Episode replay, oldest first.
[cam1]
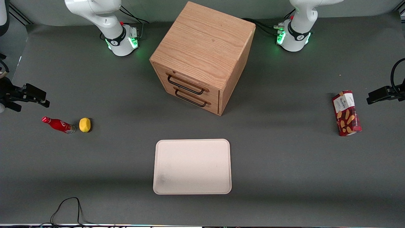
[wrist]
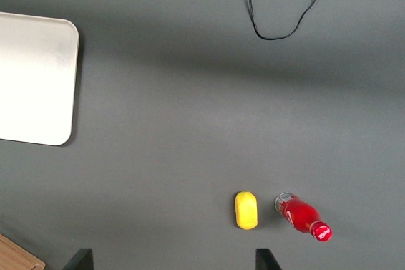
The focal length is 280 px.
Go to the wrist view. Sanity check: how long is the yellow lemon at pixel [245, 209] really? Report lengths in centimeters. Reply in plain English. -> I'd guess 8 cm.
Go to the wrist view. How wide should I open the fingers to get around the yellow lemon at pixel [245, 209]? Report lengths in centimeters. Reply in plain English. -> Looks like 5 cm.
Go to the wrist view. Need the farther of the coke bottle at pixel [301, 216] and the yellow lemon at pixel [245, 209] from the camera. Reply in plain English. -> the yellow lemon
